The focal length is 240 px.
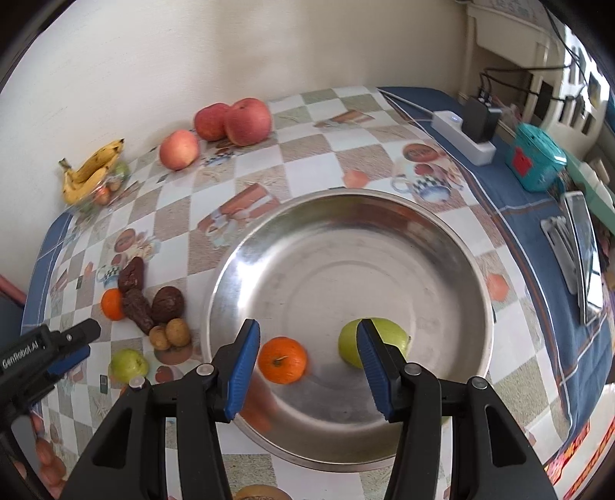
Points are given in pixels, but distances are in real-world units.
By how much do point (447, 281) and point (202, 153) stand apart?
41.0 centimetres

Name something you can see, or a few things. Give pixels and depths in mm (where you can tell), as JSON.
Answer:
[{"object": "steel bowl", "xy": [346, 215], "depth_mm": 223}, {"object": "orange fruit", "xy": [282, 359], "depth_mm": 156}, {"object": "teal box", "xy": [536, 157]}, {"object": "green pear-like fruit", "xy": [392, 335], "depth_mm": 158}, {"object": "white power strip", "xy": [463, 142], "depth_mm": 259}]

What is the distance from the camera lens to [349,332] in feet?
0.578

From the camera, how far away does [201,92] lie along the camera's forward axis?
0.352 meters

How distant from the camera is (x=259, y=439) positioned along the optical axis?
0.125m

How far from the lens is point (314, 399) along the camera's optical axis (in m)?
0.164

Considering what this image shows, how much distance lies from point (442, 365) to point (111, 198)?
603 mm

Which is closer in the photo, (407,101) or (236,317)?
(236,317)

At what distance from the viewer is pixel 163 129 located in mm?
392

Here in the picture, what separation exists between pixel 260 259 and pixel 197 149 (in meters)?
0.260

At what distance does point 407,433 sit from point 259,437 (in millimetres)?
123

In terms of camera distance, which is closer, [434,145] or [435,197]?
[435,197]

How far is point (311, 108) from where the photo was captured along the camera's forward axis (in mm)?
363

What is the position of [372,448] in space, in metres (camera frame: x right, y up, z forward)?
(0.046, -0.127, 0.122)

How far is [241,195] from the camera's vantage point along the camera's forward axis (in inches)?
10.58

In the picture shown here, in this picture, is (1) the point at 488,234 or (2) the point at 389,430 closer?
(2) the point at 389,430

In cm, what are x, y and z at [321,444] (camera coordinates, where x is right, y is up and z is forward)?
(1.1, -12.8, 13.1)

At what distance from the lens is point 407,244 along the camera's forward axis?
20.8cm
